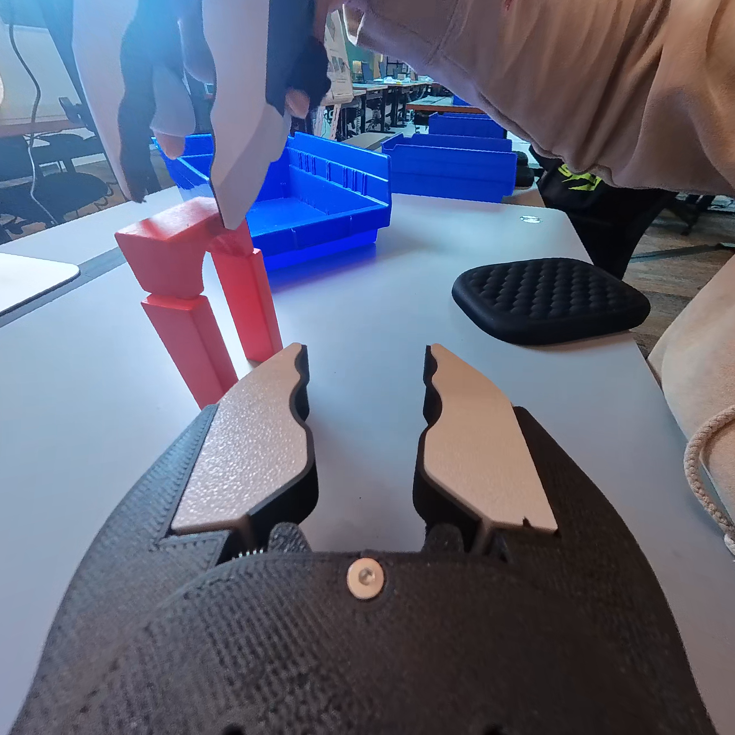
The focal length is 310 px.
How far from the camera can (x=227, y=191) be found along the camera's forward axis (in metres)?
0.14

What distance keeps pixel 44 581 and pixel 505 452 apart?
0.21 m

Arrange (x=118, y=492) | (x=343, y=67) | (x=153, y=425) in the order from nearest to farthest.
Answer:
(x=118, y=492) < (x=153, y=425) < (x=343, y=67)

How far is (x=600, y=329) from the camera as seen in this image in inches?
11.11

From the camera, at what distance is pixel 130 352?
261 millimetres

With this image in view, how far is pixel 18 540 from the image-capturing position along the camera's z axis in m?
0.16

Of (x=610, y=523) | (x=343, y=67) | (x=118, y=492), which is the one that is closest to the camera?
(x=610, y=523)

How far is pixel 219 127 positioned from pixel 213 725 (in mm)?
177

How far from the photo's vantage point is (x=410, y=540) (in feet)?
0.52

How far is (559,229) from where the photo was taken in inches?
19.34

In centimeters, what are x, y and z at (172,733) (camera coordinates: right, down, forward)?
(-2.3, 4.3, 3.6)

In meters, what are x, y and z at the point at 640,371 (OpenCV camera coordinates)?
(0.225, 0.003, 0.254)

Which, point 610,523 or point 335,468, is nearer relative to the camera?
point 610,523

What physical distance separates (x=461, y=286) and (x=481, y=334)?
2.54 inches

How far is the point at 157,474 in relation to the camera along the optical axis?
71mm

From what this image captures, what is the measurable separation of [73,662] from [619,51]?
351 mm

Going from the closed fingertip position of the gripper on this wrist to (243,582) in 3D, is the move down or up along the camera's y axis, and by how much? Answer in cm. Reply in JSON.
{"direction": "down", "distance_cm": 4.3}

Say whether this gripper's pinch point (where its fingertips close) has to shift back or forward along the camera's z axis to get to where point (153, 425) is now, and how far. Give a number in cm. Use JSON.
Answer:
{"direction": "forward", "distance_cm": 6.4}

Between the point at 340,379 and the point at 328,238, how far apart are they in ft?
0.70

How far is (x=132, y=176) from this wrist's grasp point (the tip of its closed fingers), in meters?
0.14

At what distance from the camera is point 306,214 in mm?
516

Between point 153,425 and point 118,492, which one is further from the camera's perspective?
point 153,425

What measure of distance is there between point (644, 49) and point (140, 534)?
351 mm

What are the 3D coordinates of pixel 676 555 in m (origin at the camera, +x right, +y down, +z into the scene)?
(0.157, 0.095, 0.156)

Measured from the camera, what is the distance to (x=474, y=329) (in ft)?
0.97

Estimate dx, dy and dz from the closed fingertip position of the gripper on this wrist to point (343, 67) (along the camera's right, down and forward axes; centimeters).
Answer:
(-7.7, -97.3, 86.5)
